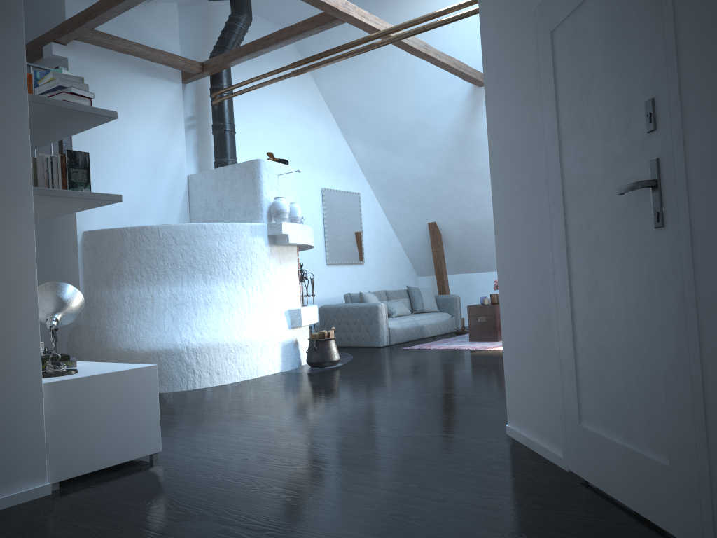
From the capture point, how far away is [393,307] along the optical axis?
9506mm

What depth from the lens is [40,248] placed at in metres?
6.72

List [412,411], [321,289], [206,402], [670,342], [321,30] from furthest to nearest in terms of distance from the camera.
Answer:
[321,289] → [321,30] → [206,402] → [412,411] → [670,342]

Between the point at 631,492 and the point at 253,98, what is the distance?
756 cm

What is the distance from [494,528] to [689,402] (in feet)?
2.54

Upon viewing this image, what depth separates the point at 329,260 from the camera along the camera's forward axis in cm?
967

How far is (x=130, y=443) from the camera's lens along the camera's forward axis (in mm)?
3223

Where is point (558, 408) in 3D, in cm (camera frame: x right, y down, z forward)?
(89, 62, 277)

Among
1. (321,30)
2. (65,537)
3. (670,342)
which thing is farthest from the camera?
(321,30)

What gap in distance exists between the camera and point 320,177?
31.7 ft

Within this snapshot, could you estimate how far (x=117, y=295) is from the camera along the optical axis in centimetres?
610

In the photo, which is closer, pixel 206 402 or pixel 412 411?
pixel 412 411

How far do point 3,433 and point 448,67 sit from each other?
6.52 metres

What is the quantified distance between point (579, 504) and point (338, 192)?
8.02 m

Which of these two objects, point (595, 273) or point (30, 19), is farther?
point (30, 19)

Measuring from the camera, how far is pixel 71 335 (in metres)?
6.35

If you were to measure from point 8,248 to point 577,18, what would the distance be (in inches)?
102

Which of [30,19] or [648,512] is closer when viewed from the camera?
[648,512]

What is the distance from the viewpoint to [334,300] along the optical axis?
9.75 m

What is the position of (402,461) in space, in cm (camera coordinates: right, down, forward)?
(22, 93, 302)

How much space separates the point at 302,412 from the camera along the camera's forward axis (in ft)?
14.3

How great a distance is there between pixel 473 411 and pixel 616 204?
2186 millimetres

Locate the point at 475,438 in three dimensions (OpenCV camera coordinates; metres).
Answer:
(0.63, 0.92, 3.36)
